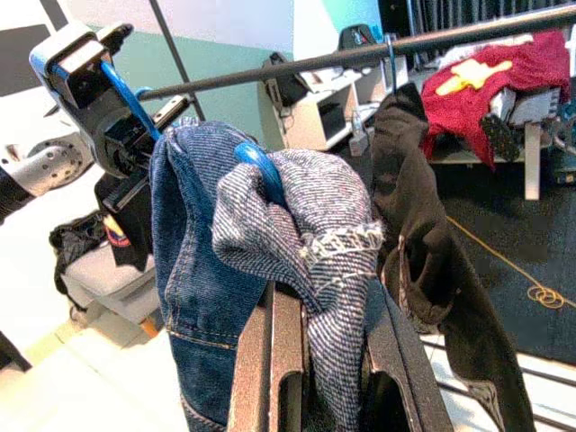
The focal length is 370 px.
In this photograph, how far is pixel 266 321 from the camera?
0.230 feet

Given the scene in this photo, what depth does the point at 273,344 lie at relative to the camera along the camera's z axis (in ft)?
0.22

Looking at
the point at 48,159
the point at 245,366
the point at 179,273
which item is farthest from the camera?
the point at 48,159

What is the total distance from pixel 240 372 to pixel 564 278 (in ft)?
4.29

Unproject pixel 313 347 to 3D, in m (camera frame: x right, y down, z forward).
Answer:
(0.005, 0.026, 0.069)

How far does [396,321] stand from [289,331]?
2.3 cm

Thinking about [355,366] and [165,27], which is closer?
[355,366]

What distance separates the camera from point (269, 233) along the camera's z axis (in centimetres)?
7.5

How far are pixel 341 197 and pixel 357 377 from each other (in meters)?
0.04

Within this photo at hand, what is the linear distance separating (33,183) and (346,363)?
369 mm

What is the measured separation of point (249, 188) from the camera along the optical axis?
8.0 cm

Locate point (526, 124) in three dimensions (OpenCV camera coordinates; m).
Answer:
(0.777, -0.284, 1.170)

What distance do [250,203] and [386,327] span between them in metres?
0.04

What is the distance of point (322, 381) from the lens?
6.8 cm

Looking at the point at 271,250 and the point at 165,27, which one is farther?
the point at 165,27

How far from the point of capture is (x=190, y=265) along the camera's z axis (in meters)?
0.13

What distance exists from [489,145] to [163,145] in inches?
50.63

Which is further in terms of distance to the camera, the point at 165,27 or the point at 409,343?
the point at 165,27

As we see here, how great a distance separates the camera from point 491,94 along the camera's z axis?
119.4 centimetres

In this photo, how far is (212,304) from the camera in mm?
126

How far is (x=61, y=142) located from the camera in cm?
34.7

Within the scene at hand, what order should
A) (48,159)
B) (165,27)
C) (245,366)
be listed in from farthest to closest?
1. (165,27)
2. (48,159)
3. (245,366)

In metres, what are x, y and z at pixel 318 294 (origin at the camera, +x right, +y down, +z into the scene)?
(0.006, 0.016, 0.071)
